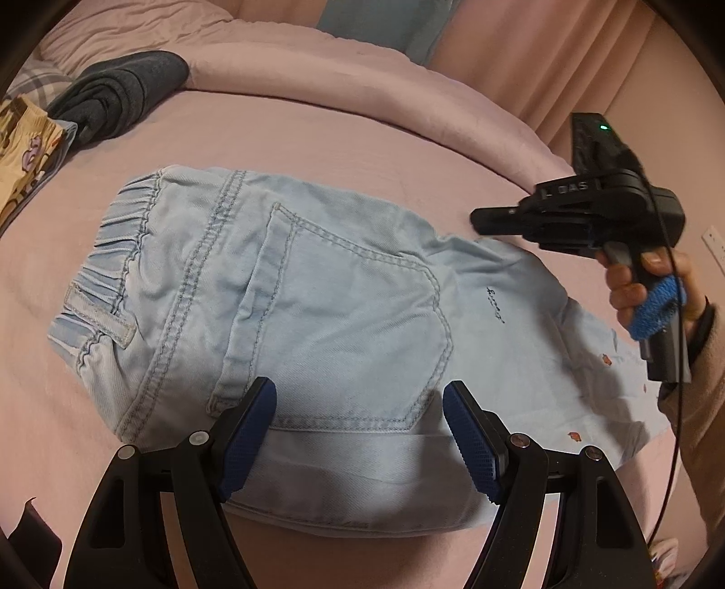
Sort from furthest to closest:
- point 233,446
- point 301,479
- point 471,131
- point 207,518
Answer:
point 471,131 > point 301,479 > point 233,446 > point 207,518

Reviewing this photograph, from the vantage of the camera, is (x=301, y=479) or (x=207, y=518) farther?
(x=301, y=479)

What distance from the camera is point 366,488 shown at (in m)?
0.102

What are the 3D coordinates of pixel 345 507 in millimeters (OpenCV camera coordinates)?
(-4, 82, 96)

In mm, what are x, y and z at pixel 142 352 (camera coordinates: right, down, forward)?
(-94, 18, 98)

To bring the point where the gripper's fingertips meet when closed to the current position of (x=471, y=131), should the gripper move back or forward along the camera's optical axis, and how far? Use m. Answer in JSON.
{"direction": "forward", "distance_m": 0.212}

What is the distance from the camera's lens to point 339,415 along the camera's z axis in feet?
0.380

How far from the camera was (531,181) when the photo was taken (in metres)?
0.386

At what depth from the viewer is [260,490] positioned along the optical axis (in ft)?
0.300

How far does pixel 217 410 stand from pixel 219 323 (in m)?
0.039

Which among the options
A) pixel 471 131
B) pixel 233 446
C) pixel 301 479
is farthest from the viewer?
pixel 471 131

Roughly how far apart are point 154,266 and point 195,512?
11.6 cm

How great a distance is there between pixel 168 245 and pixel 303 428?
0.112 m

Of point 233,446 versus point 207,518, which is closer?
point 207,518

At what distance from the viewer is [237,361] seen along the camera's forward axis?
0.372ft

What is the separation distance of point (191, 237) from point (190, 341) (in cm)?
5.6

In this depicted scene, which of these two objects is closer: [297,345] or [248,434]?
[248,434]

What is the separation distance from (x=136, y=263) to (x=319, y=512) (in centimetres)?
14.6

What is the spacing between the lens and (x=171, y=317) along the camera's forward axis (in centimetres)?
10.7

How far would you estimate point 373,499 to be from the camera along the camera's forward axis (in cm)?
10.0

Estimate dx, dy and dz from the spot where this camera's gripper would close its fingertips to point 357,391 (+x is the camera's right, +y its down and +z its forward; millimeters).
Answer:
(1, 1, -8)

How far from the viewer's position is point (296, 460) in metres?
0.103

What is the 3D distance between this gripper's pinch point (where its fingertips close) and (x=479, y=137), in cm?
42.4

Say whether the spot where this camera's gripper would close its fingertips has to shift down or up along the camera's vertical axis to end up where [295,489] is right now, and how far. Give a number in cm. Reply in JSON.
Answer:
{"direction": "down", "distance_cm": 3.7}

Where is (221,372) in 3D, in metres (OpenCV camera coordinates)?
(-0.057, 0.026, 0.110)

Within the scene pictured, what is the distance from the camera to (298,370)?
12.0 cm

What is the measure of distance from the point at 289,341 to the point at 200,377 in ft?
0.144
